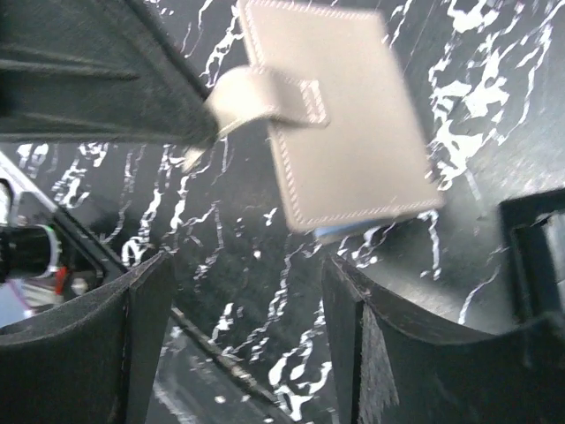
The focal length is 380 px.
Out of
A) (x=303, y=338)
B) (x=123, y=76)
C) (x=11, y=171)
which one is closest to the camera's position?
(x=123, y=76)

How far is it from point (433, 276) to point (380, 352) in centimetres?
19.7

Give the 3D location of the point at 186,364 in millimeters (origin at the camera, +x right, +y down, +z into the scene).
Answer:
(-92, 147, 362)

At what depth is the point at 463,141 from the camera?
0.832 feet

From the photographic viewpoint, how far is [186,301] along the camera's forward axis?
0.361 m

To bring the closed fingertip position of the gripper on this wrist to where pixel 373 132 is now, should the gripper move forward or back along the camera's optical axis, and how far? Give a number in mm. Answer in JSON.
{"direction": "forward", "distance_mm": 20}

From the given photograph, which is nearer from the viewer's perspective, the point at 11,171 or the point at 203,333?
the point at 203,333

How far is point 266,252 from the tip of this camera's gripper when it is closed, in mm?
173

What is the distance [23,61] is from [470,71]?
25.0cm

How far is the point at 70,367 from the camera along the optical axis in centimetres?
6.8

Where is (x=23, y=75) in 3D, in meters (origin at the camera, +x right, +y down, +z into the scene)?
(-0.078, -0.041, 0.110)

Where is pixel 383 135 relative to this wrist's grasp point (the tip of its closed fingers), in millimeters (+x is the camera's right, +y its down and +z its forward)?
(59, -53, 22)

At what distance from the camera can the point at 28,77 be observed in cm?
11.1

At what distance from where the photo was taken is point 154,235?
384mm

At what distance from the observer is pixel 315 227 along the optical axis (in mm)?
143

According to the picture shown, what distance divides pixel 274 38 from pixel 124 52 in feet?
0.227

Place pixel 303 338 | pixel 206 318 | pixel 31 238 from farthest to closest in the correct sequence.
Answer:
pixel 31 238, pixel 206 318, pixel 303 338

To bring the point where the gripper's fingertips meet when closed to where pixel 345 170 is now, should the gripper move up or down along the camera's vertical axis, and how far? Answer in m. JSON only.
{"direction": "up", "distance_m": 0.036}

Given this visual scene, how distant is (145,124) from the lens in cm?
12.8

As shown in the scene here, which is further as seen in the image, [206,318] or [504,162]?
[206,318]

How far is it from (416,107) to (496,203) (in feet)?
0.271

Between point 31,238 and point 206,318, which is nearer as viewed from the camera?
point 206,318

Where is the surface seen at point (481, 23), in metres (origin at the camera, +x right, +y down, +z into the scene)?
(0.128, -0.121, 0.251)

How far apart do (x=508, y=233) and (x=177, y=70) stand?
0.193m

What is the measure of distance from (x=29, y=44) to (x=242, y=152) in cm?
23.2

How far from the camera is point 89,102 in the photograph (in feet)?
0.394

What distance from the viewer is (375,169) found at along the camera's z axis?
0.537 feet
